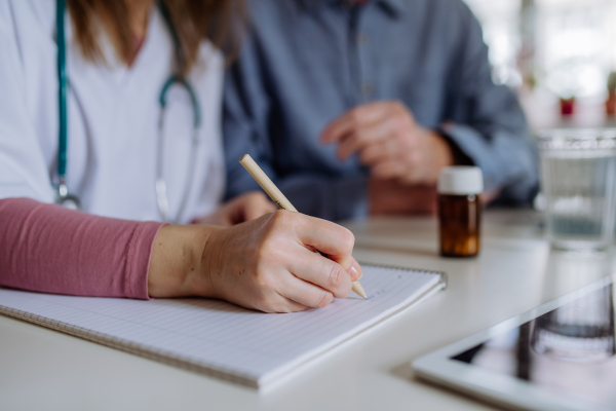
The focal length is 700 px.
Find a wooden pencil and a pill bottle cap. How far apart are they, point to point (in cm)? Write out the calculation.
Wooden pencil: at (278, 197), depth ~ 50.8 cm
Pill bottle cap: at (461, 180), depth ~ 63.0 cm
Gap in the image plane ~ 16.0 cm
Depth gap = 63.0 - 50.8 = 12.2 cm
Distance = sqrt(gap in the image plane**2 + depth gap**2) = sqrt(16.0**2 + 12.2**2) = 20.1 cm
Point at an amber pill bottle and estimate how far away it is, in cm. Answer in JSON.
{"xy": [460, 211], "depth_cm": 63.7}
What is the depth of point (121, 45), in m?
0.745
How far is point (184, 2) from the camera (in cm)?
82.7
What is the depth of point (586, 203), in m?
0.675
